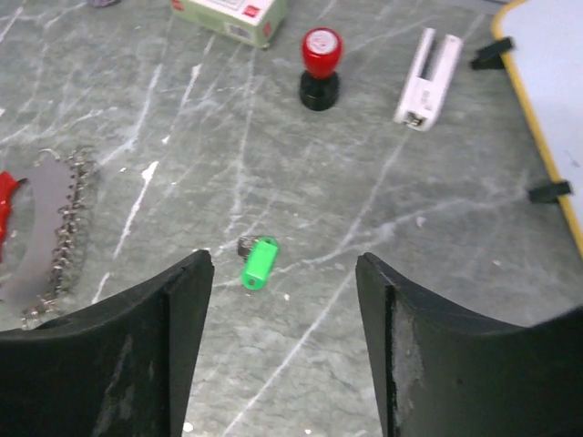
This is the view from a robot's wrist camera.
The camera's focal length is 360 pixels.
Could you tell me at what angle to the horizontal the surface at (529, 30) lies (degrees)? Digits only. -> 31
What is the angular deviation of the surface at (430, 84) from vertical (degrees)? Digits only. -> 88
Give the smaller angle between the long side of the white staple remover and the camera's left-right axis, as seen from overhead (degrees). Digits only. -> 68
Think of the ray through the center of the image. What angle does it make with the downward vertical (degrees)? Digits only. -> 15
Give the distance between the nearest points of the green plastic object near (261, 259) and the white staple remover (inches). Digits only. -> 6.4
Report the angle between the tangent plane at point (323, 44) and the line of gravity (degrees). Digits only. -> 89
